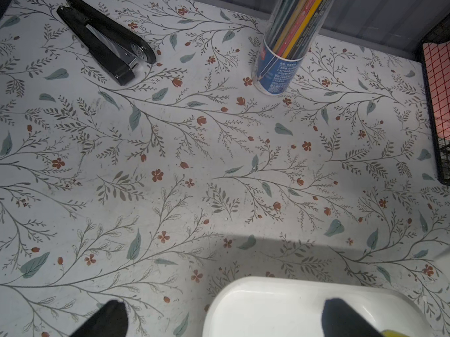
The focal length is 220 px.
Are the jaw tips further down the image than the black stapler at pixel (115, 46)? Yes.
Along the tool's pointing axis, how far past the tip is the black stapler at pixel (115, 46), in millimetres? 322 millimetres.
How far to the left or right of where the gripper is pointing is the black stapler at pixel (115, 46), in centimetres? Left 15.9 centimetres.
